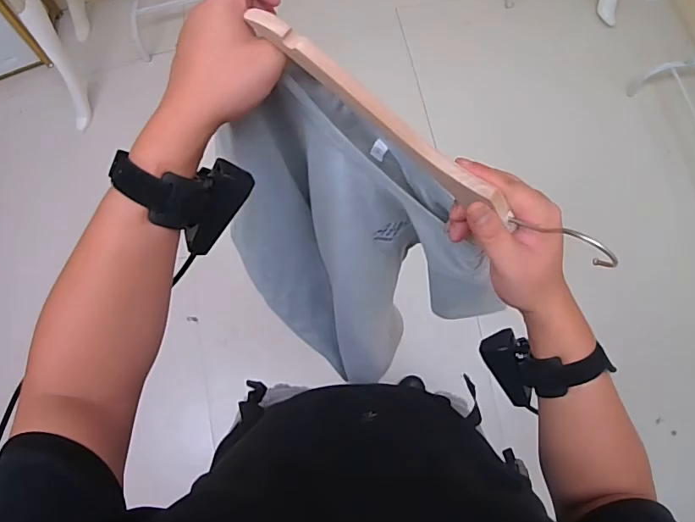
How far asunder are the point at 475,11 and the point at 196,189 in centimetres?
166.4

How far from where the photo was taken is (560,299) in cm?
36.7

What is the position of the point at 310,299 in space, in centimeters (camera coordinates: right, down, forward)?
(-4.8, 5.0, 67.3)

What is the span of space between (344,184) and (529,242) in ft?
0.530

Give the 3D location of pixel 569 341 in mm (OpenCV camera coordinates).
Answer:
(169, 66, 374)

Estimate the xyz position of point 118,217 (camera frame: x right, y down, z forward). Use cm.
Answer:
(-14.6, -2.4, 31.2)

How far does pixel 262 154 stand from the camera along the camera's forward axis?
1.451 feet

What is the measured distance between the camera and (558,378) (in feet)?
1.260

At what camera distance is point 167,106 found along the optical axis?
1.030 feet

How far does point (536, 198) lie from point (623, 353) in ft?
4.516

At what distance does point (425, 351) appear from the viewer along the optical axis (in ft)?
4.489

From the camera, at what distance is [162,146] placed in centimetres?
31.2

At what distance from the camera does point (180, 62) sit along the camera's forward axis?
0.315 m

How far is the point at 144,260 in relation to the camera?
322 mm

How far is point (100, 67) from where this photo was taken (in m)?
1.787
